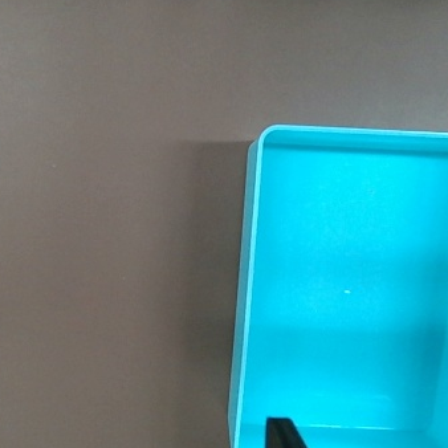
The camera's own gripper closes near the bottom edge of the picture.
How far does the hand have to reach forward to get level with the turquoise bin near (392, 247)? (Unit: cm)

About 35.2 centimetres, forward only.

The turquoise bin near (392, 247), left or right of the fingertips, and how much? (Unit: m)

Close to 0.256 metres right.

